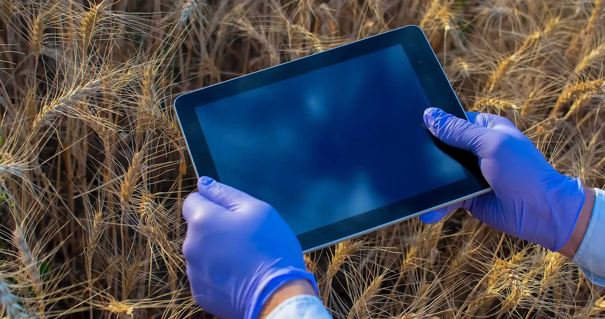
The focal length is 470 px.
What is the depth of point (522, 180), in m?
0.495
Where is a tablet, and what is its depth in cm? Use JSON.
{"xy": [334, 136], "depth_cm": 46.1}
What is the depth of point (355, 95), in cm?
47.5
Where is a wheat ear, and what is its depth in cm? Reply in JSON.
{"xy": [65, 104], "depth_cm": 43.4}
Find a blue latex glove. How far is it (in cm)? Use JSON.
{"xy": [510, 180], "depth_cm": 49.0}
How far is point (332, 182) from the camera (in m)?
0.449
